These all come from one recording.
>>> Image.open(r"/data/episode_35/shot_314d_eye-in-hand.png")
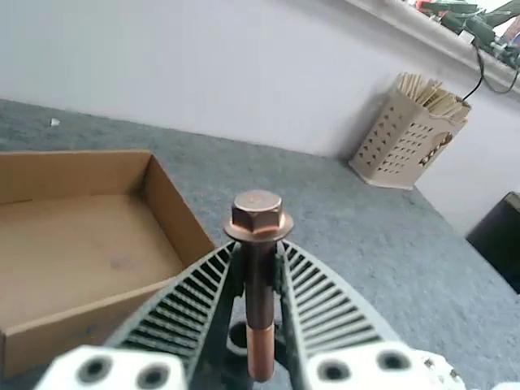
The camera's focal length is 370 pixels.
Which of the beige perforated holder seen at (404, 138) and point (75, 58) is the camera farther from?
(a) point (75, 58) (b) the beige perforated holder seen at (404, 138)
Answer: b
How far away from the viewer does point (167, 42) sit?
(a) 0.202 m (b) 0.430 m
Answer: b
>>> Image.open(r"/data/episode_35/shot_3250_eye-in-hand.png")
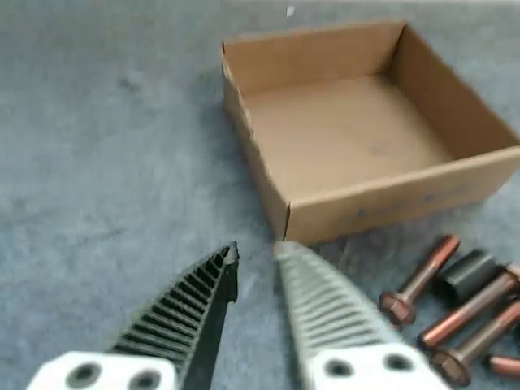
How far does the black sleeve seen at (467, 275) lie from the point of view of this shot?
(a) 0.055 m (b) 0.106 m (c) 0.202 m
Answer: c
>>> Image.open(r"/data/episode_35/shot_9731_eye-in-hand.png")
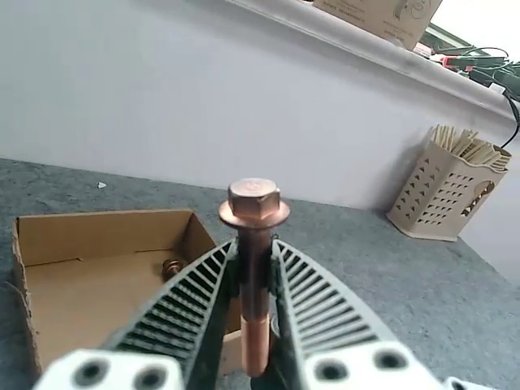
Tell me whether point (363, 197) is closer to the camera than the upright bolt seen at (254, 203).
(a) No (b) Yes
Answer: a
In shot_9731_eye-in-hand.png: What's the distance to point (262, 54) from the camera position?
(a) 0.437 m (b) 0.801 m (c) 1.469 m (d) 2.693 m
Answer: a
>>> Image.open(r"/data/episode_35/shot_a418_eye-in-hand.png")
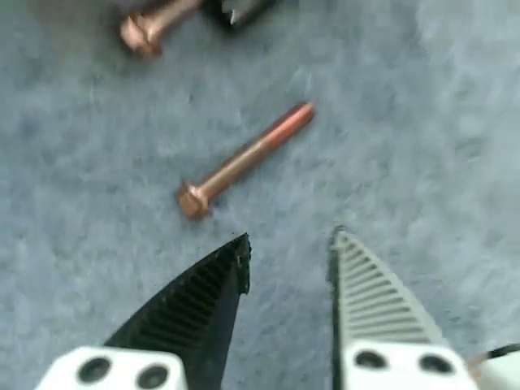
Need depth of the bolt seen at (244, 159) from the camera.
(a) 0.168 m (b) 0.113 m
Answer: a
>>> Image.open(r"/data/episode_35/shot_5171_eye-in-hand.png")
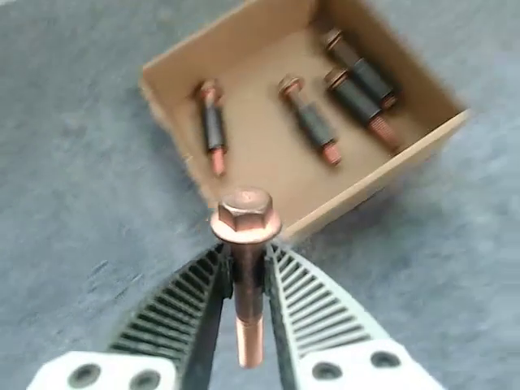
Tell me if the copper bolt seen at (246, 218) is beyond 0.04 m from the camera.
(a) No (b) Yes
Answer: b
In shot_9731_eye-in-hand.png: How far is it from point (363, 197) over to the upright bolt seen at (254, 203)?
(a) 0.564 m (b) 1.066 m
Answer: a
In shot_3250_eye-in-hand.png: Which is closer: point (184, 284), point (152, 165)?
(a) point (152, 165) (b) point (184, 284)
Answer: b
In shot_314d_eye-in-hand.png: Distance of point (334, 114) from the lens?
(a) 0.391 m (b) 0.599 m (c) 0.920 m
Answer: b
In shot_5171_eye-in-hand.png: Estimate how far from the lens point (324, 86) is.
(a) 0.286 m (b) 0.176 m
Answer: a
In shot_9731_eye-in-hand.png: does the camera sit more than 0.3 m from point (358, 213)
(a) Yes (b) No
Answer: a
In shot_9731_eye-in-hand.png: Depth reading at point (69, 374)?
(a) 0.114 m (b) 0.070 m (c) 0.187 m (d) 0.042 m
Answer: b
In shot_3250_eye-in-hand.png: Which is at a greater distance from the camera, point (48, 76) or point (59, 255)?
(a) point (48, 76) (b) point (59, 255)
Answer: a
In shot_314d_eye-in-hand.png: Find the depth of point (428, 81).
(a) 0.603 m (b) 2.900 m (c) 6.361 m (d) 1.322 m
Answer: a
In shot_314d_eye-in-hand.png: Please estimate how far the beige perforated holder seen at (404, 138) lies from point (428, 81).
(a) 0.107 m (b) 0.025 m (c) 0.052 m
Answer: a
